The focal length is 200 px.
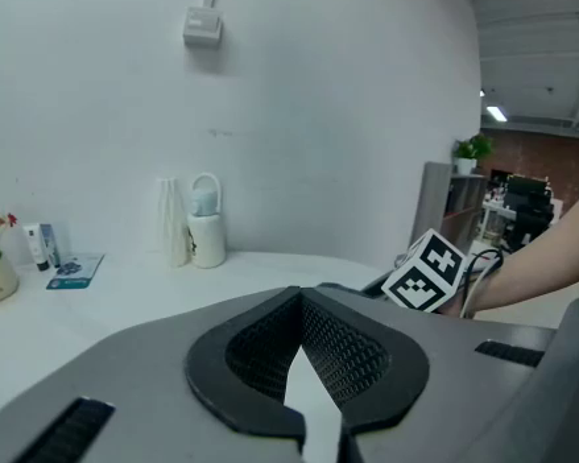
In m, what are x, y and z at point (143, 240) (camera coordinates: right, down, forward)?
(-0.391, 0.039, 0.477)

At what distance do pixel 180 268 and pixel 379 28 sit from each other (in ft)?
3.435

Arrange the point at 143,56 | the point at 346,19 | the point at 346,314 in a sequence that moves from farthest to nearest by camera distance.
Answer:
the point at 346,19
the point at 143,56
the point at 346,314

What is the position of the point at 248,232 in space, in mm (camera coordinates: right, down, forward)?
(-122, 6, 597)

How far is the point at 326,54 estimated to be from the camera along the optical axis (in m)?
0.455

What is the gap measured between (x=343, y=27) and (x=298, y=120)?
38.6 cm

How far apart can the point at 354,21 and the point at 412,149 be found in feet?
1.966

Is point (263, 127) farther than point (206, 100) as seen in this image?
Yes

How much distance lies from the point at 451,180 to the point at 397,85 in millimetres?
658

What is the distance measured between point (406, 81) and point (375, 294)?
34.05 inches

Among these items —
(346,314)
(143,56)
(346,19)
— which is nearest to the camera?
(346,314)

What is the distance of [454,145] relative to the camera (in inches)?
37.37

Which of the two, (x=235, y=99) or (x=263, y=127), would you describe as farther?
(x=263, y=127)

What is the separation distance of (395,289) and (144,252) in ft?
1.915

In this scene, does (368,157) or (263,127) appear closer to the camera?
(263,127)

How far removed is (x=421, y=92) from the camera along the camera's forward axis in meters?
0.674

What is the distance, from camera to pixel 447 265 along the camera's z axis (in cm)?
20.1

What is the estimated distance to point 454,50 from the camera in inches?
26.80

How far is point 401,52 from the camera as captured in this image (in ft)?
1.797

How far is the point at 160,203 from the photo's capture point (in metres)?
0.385

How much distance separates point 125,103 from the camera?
32.8cm

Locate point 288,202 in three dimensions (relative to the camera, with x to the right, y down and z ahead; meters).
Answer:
(-0.004, -0.089, 0.611)

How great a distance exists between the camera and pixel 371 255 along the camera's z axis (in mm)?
903
